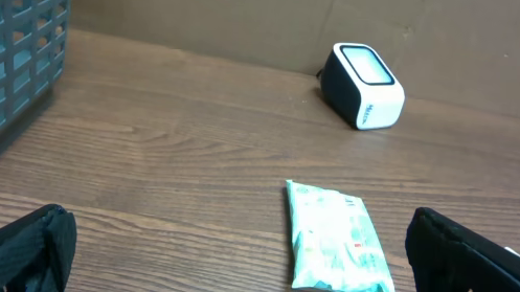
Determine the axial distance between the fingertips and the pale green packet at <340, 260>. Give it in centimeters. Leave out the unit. 11.1
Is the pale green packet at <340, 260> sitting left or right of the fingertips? right
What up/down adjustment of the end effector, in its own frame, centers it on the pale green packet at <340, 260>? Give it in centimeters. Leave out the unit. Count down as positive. 15.1
